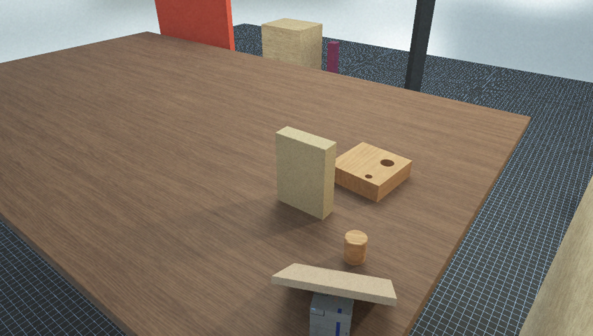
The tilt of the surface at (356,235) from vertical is 90 degrees.
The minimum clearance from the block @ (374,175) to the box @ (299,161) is 3 inches.
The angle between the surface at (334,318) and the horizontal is 90 degrees.
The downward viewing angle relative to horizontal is 32 degrees.
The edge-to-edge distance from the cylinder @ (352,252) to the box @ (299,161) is 4 inches.
